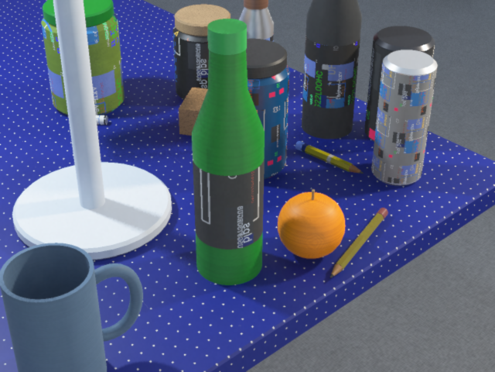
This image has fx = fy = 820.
For this photo, is the pencil @ (326,157) or the mug @ (66,317) closer to the camera? the mug
The spot at (270,166) farther than the spot at (250,257) by? I need it in inches. 5.5 inches
Of the spot at (77,262) and the spot at (199,8), which lies nearer to the camera? the spot at (77,262)
how far apart the mug @ (66,317) and the spot at (164,166)
I need it in inches. 13.5 inches
What's the range from the camera to the can @ (403,116)? I need it in inches. 31.8 inches
